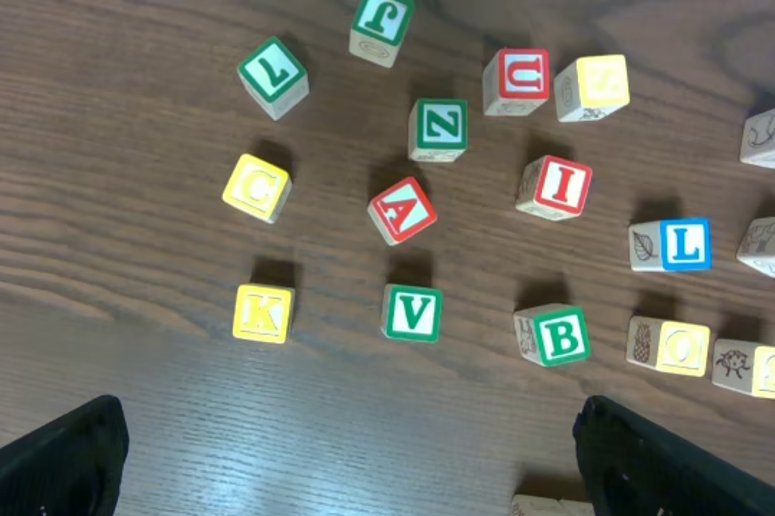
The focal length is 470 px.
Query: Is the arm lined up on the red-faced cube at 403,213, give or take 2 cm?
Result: no
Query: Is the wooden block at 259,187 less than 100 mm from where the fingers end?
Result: no
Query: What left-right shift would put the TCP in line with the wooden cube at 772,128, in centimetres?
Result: right: 26.4 cm
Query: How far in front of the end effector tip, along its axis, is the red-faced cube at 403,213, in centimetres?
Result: 18.1 cm
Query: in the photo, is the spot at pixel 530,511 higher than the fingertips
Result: no
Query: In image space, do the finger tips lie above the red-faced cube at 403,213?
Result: no
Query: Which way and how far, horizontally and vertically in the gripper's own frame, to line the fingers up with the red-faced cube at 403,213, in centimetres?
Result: right: 3.3 cm, down: 2.2 cm
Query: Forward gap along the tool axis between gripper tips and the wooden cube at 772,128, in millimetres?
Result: 223 mm
